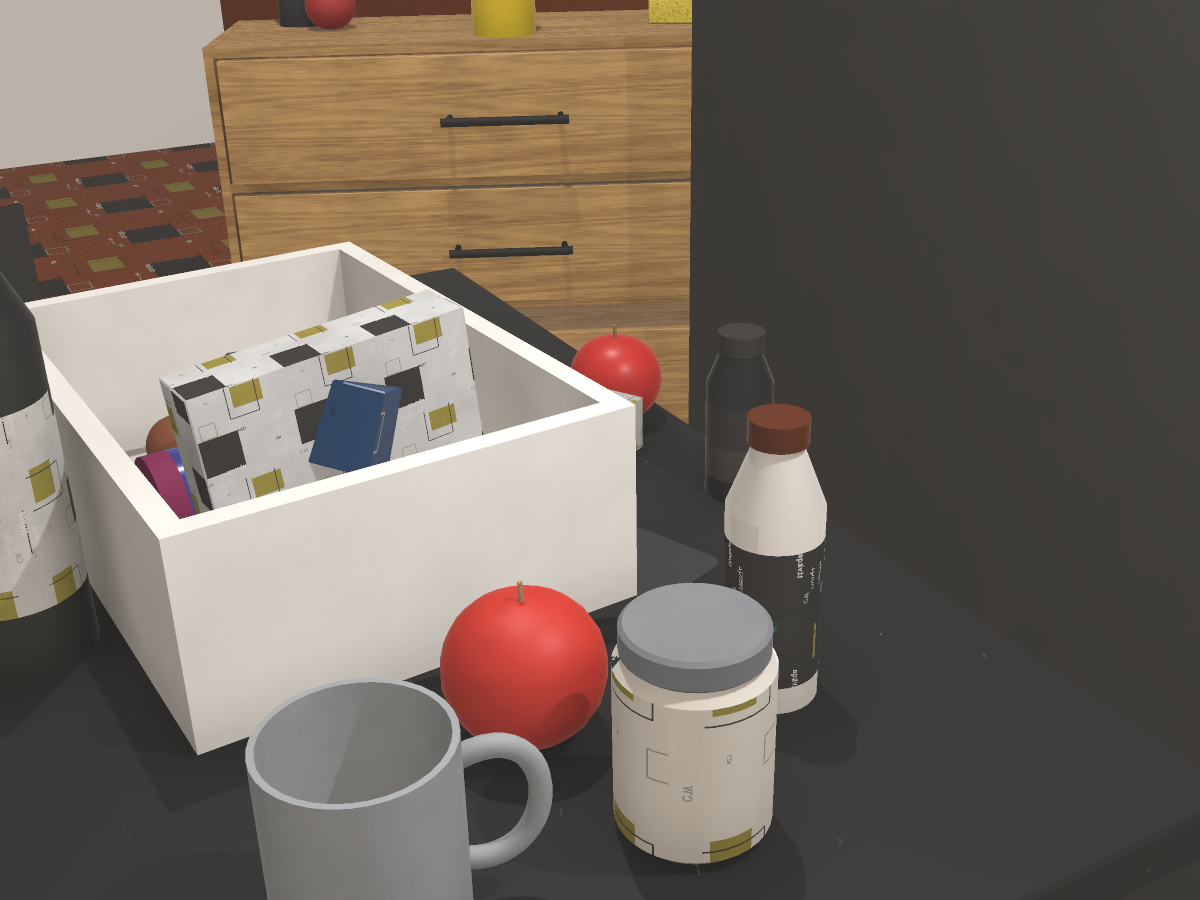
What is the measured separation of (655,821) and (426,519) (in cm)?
20.0

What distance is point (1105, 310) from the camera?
100.6cm

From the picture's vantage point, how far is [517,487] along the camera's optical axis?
72.1 cm

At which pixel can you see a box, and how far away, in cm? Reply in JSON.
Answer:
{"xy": [286, 387], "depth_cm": 72.1}

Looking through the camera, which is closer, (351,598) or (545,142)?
(351,598)

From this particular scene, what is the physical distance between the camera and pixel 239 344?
1.00 m

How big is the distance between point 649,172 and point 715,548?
3.341 feet

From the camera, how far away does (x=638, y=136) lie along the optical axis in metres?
1.74

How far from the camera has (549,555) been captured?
2.458ft

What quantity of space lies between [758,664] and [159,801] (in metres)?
0.29

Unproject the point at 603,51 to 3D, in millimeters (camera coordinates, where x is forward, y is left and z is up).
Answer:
(1694, -4, 491)

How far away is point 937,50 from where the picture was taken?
43.32 inches

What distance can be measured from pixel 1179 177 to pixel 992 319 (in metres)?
0.22

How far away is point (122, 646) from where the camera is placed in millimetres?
759

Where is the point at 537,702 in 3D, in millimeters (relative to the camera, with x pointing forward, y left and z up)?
(628, 29, -115)

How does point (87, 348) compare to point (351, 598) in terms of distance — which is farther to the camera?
point (87, 348)

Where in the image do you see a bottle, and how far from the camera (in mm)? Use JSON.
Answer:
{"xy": [732, 401], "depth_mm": 867}

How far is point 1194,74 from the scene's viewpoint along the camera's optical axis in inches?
35.28

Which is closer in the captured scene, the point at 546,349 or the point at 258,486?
the point at 258,486
